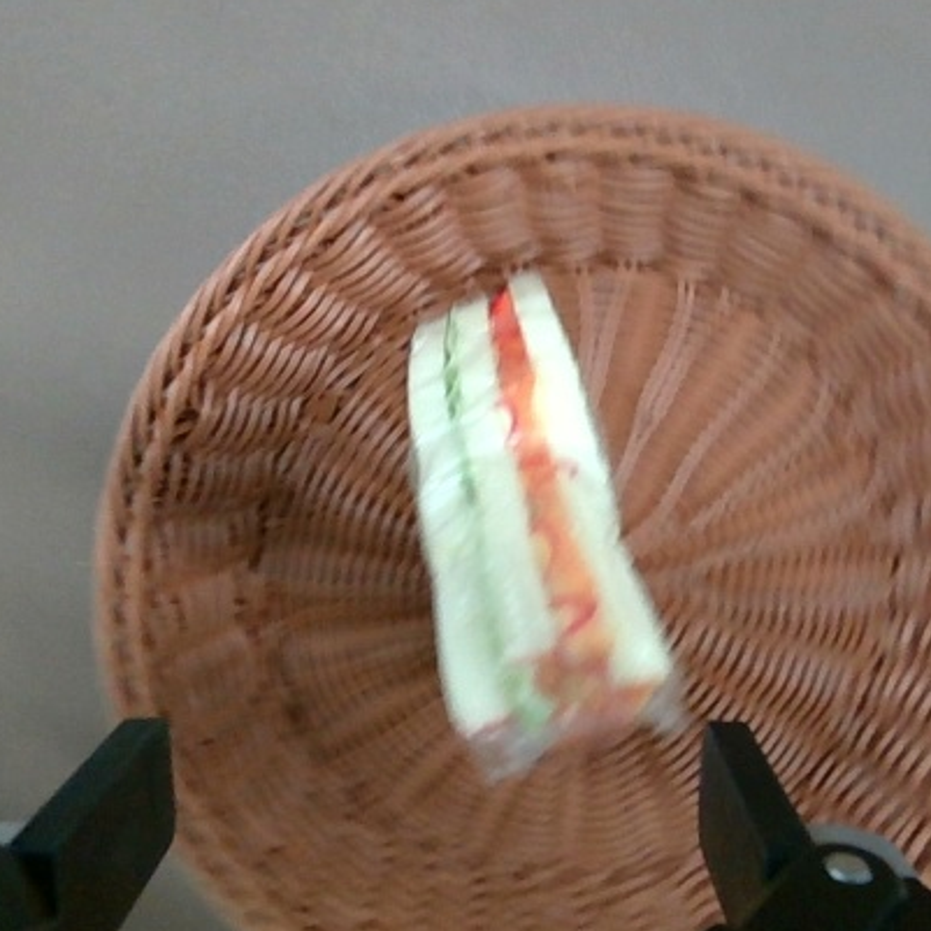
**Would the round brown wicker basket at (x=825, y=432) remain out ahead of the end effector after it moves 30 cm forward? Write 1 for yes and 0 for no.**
0

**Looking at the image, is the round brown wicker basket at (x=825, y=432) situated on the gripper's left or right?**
right

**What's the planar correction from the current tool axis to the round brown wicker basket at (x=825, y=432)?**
12.1 cm to the right, then 3.2 cm up

